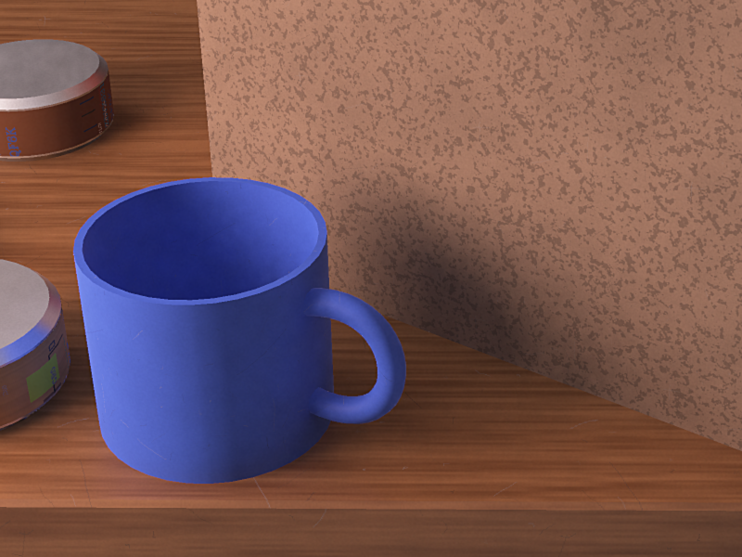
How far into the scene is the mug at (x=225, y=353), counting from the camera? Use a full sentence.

Seen from the camera, the mug at (x=225, y=353) lies at a depth of 488 mm.

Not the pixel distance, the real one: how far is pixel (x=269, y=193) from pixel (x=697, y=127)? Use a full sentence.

The actual distance between pixel (x=269, y=193) and pixel (x=697, y=127) is close to 163 mm.

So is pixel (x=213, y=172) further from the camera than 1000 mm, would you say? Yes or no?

no

